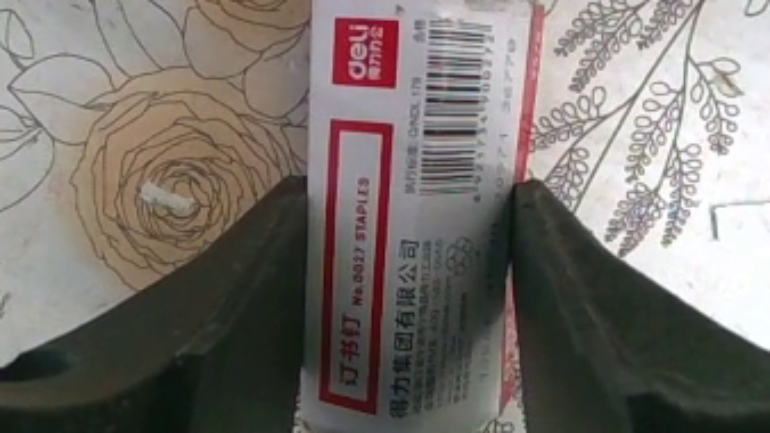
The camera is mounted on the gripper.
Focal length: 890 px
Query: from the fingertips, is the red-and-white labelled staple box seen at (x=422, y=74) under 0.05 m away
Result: yes
